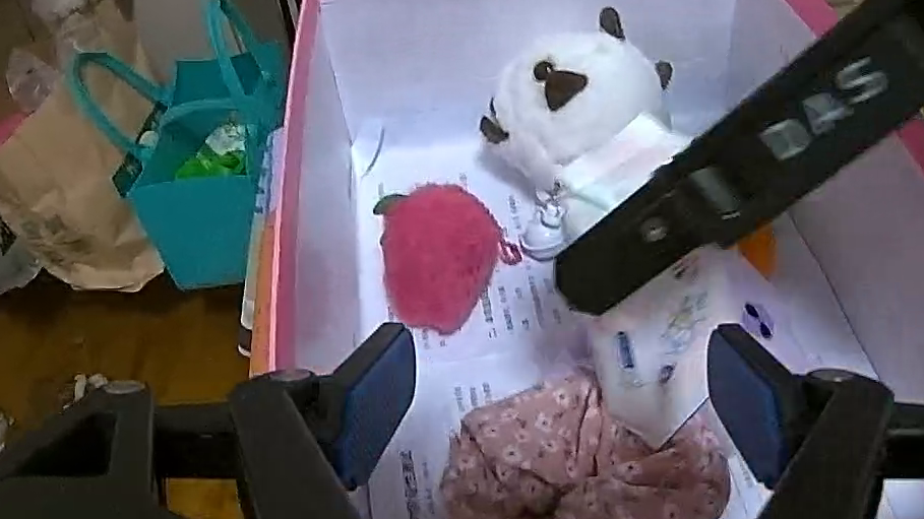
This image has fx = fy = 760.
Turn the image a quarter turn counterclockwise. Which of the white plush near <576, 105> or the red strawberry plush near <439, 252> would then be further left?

The white plush.

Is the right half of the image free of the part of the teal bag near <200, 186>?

Yes.

